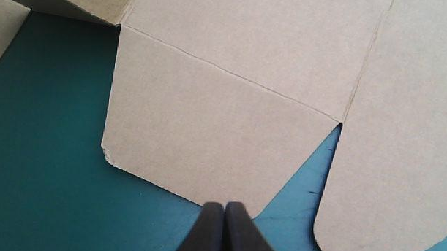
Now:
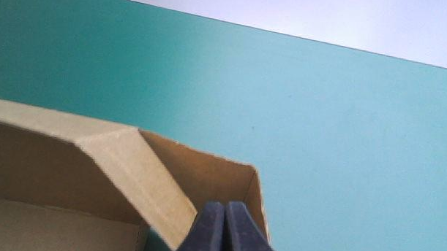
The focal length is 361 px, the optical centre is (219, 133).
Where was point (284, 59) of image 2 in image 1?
out of view
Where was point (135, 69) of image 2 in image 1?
out of view
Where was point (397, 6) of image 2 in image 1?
out of view
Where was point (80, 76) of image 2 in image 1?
out of view
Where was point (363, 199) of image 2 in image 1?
out of view
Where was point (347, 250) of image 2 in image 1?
out of view
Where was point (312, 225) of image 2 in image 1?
out of view
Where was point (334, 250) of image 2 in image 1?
out of view
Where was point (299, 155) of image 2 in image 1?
out of view
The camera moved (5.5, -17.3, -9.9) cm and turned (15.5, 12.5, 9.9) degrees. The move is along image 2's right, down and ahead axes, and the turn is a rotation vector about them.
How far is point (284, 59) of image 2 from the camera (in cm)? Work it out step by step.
Same point in image 1: out of view, so can't triangulate
Depth by eye ~ 61.0 cm
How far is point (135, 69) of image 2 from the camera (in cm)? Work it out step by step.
Same point in image 1: out of view, so can't triangulate
Depth by eye ~ 56.5 cm
